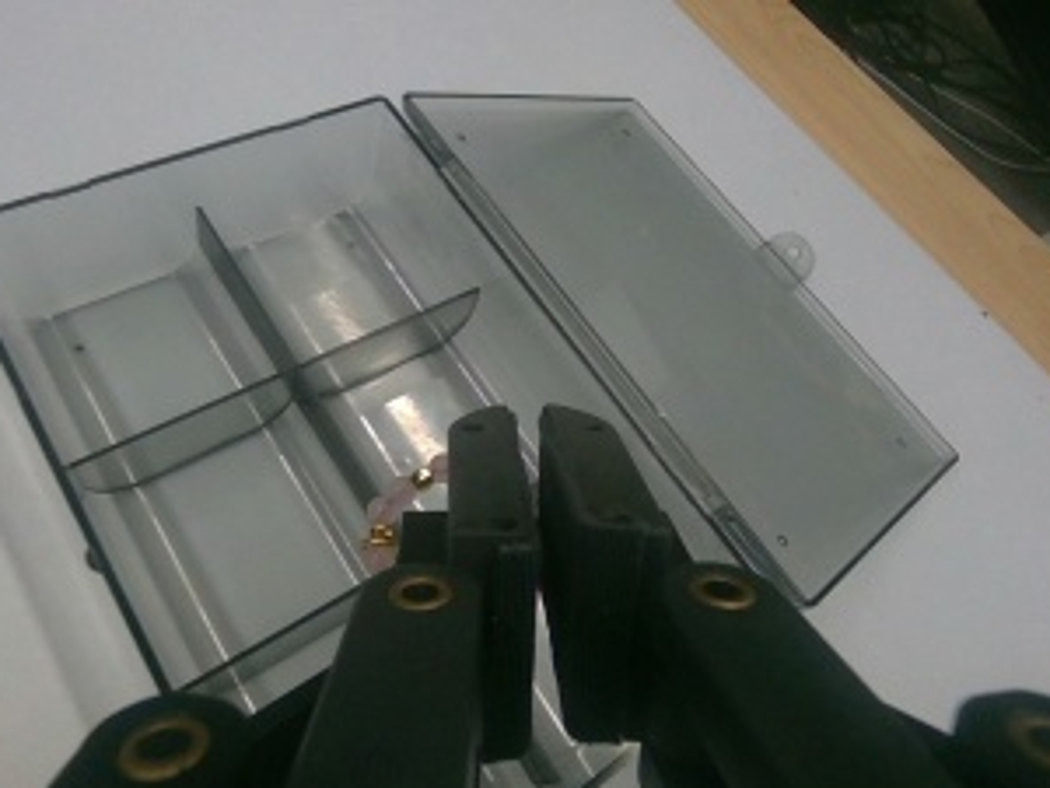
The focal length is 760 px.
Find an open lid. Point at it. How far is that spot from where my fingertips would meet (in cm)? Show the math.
Where the fingertips would meet: pixel (503, 464), depth ≈ 11.2 cm
Open lid: pixel (684, 316), depth ≈ 26.7 cm
Ahead = object depth - fingertip depth = 26.7 - 11.2 = 15.5 cm
Right of the fingertips ≈ 7.5 cm
Down from the fingertips ≈ -4.3 cm
Straight-line distance = √(ahead² + right² + down²) = √(15.5² + 7.5² + (-4.3)²) = 17.7 cm
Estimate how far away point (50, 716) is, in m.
0.175
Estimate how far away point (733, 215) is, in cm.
29.3
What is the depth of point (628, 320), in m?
0.261
